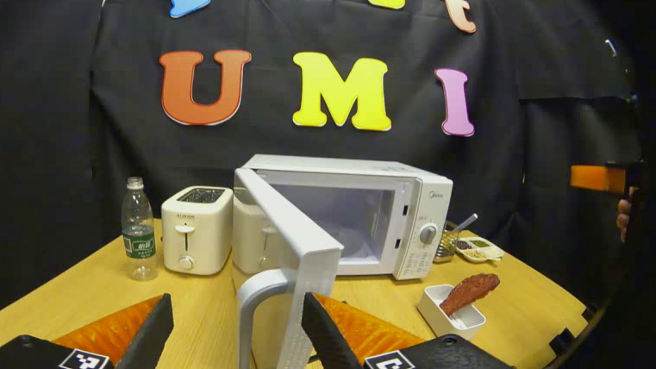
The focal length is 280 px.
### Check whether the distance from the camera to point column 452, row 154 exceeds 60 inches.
No.

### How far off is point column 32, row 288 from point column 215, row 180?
~28.7 inches.

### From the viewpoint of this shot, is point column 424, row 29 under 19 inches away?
No.

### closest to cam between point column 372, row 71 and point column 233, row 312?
Point column 233, row 312.

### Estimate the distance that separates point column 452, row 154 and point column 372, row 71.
~16.9 inches.

